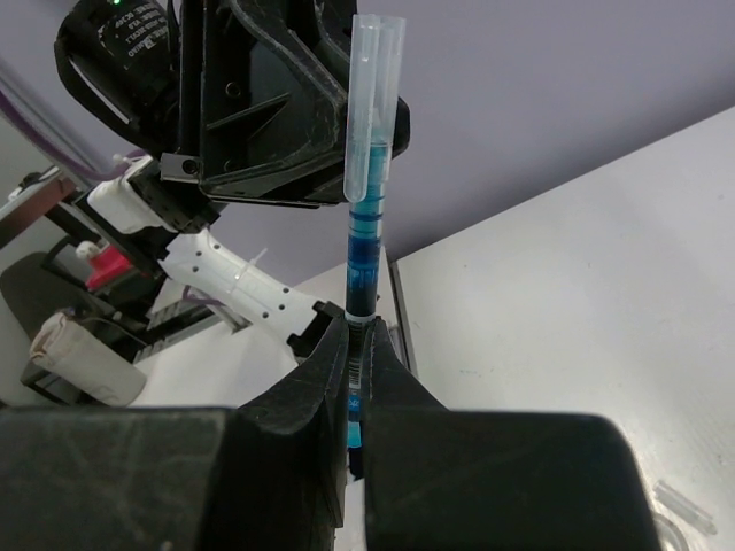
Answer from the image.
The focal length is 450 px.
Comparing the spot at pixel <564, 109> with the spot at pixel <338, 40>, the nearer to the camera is the spot at pixel <338, 40>.
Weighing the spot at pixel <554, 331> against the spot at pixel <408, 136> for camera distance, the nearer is the spot at pixel <408, 136>.
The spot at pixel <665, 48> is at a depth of 62.0 cm.
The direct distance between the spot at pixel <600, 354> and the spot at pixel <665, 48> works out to 45.6 cm.
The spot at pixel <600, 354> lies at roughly 46.9 cm from the camera.
